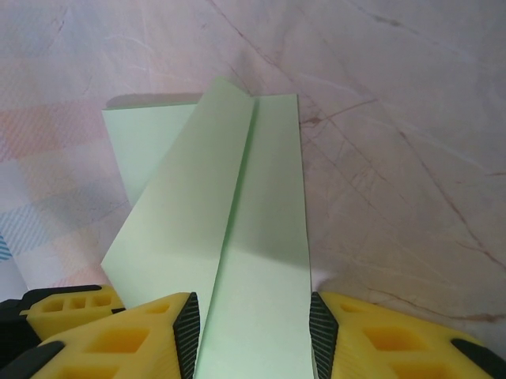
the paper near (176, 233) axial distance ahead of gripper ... 29 millimetres.
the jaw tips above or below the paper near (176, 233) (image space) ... Below.
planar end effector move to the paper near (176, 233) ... 29 millimetres to the left, 7 millimetres up.
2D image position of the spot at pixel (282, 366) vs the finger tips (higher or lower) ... Lower.
